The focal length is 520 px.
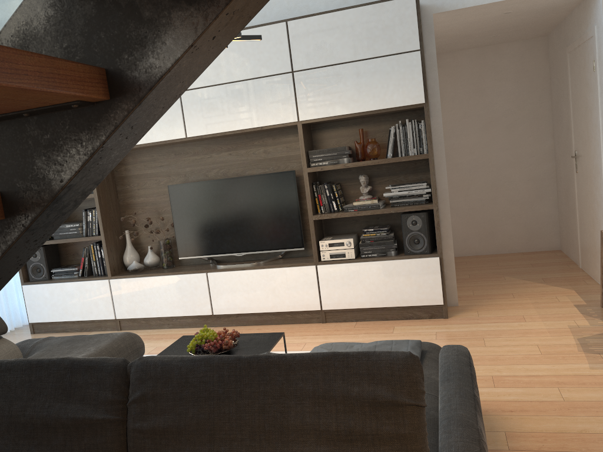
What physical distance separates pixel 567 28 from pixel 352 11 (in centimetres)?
229

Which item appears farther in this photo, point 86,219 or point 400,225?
point 86,219

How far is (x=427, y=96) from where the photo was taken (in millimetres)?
3935

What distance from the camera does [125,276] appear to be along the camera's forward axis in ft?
15.9

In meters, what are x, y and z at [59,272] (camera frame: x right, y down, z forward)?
(-2.38, 0.46, 5.14)

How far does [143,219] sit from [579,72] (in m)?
4.20

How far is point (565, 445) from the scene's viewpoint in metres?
2.30

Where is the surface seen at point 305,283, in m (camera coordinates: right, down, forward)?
(0.03, 0.49, 4.39)

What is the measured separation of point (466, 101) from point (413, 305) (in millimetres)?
2962

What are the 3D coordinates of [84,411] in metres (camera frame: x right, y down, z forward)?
(-0.48, 0.41, 1.16)

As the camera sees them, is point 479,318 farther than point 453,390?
Yes

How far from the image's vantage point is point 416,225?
13.6 feet

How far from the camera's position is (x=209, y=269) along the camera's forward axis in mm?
4647

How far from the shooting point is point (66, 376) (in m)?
1.20

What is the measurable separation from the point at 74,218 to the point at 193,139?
5.62ft

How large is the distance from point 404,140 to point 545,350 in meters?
1.82

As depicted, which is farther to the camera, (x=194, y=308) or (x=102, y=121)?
(x=194, y=308)

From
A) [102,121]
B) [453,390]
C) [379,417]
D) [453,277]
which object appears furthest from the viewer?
[453,277]

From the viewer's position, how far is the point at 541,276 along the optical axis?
501 centimetres

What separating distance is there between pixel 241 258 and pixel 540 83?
3857 millimetres

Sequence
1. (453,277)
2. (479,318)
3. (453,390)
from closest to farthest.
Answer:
(453,390), (479,318), (453,277)

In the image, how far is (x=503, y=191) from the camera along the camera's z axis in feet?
20.0

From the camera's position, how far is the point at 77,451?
115cm
